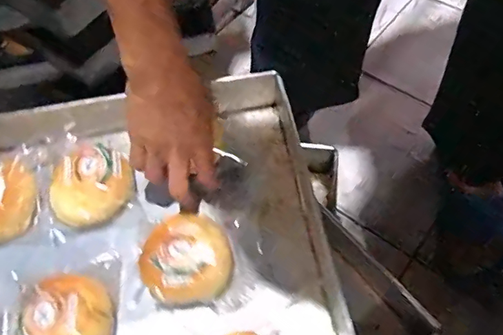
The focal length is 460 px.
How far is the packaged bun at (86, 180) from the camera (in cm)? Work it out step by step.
Opposite edges: (48, 187), (135, 187)
Physical size ≈ 9.8 cm
Size in the image = 135 − 48 = 87 px
Depth = focal length × physical size / size in the image = 460 × 9.8 / 87 = 51.8 cm
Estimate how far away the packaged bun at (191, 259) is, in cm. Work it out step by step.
Opposite edges: (137, 261), (234, 261)
Physical size ≈ 9.8 cm
Size in the image = 234 − 137 = 97 px
Depth = focal length × physical size / size in the image = 460 × 9.8 / 97 = 46.5 cm
